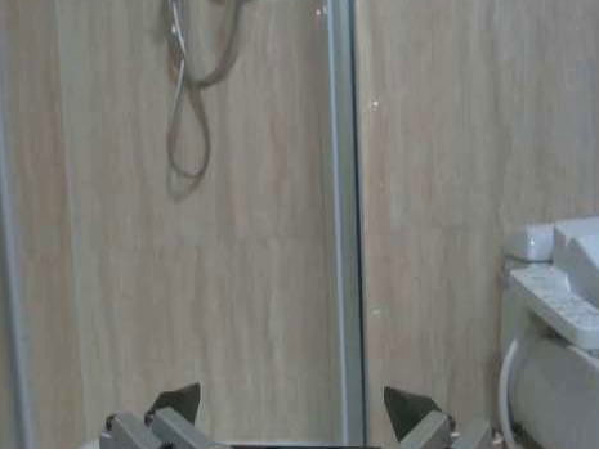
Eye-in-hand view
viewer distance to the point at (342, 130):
31.0 inches.
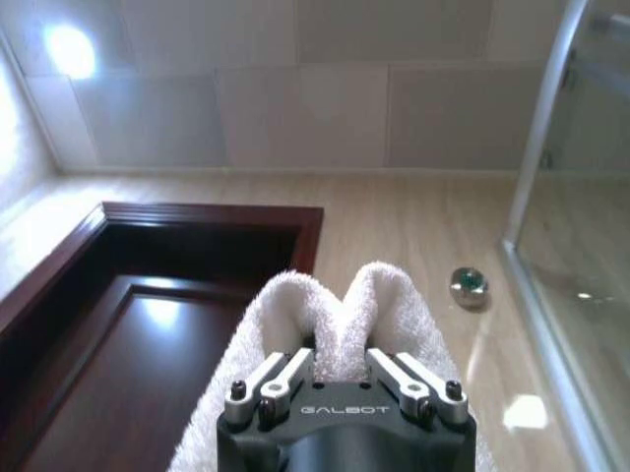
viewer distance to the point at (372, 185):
45.6 inches.
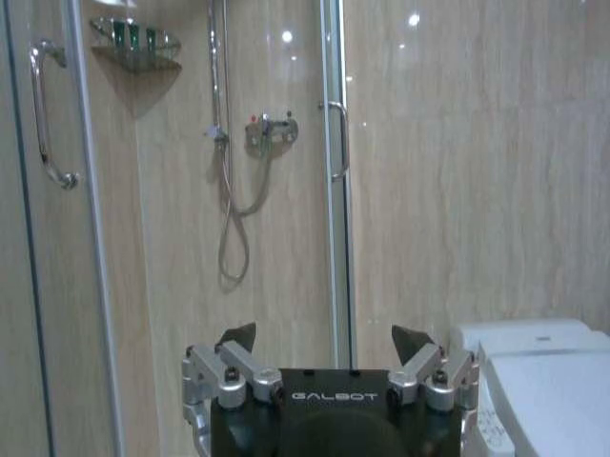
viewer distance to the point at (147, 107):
50.3 inches.
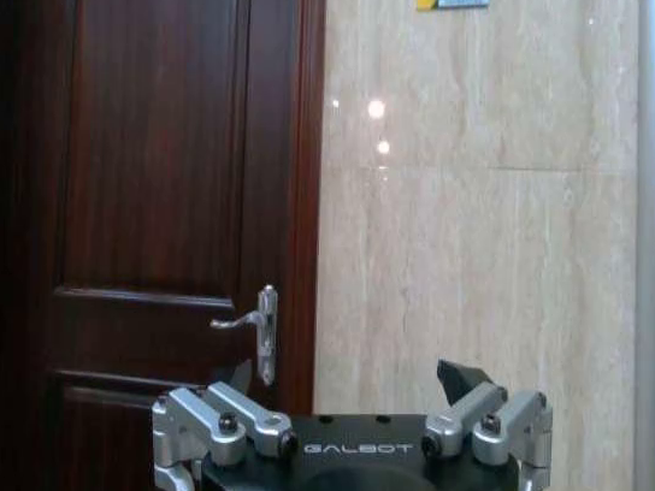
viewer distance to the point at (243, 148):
32.3 inches.
